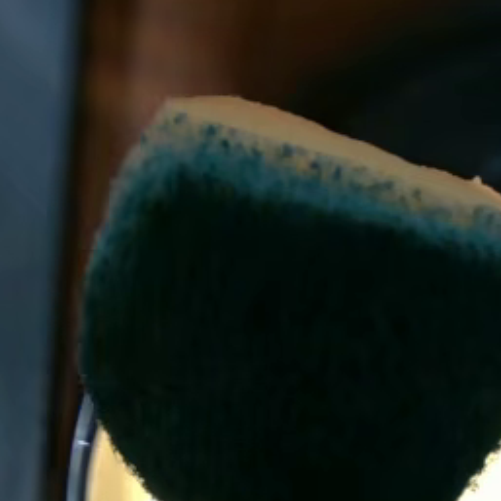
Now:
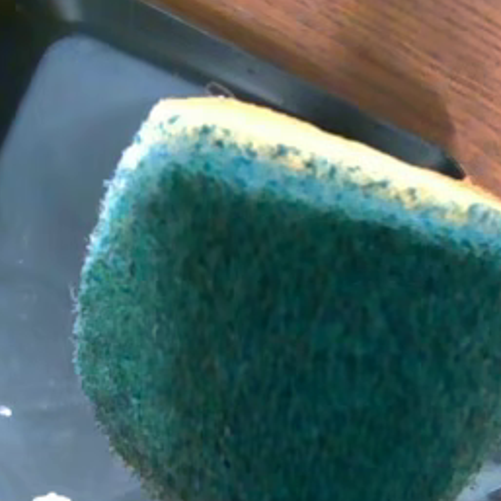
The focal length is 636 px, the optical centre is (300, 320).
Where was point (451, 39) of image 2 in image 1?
out of view
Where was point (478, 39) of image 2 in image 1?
out of view
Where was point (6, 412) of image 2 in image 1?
out of view
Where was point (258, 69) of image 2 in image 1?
out of view
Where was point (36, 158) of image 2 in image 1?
out of view
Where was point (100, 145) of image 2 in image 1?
out of view
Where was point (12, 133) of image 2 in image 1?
out of view
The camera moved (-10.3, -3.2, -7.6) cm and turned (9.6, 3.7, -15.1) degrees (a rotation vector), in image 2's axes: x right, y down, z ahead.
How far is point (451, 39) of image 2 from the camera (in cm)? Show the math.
Match in image 1: out of view, so can't triangulate
Depth ≈ 27.5 cm
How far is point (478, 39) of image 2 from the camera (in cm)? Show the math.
Match in image 1: out of view, so can't triangulate
Depth ≈ 27.7 cm
